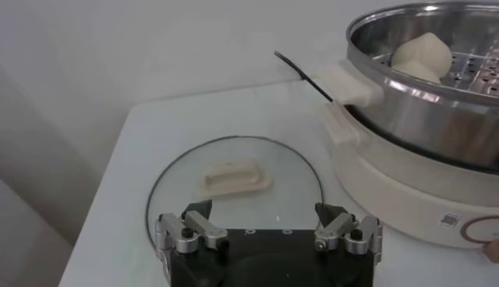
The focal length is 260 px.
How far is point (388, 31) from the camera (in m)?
0.383
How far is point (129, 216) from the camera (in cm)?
40.1
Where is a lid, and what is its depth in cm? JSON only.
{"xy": [269, 185], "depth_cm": 42.6}
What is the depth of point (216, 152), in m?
0.490
